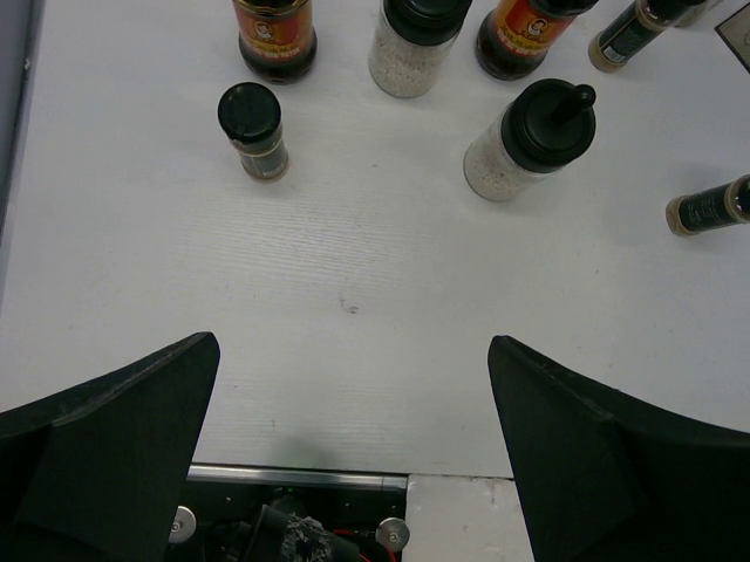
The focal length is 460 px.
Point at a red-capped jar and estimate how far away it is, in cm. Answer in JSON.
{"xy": [277, 32], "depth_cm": 32.3}
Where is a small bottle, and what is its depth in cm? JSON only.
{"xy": [545, 129], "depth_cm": 30.9}
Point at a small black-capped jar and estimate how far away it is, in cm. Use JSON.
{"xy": [249, 105], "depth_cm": 29.2}
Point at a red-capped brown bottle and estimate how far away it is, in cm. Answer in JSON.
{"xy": [517, 35], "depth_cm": 36.4}
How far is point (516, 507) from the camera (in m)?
0.40
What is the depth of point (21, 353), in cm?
36.5
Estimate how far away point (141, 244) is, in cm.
38.0
